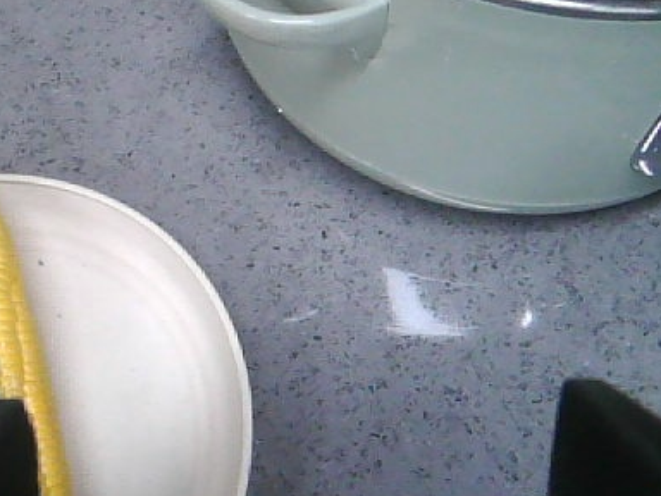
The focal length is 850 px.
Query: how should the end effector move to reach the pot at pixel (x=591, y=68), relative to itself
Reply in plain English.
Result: The hand-frame displacement from the fingertips to the pot at pixel (x=591, y=68) is 8.9 cm to the right, 2.3 cm up and 14.9 cm forward.
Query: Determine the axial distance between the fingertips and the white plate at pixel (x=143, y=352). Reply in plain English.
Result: Looking down the gripper's axis, the fingertips are behind the white plate at pixel (x=143, y=352) by 18.0 cm.
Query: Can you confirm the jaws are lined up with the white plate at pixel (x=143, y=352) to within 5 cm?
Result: no
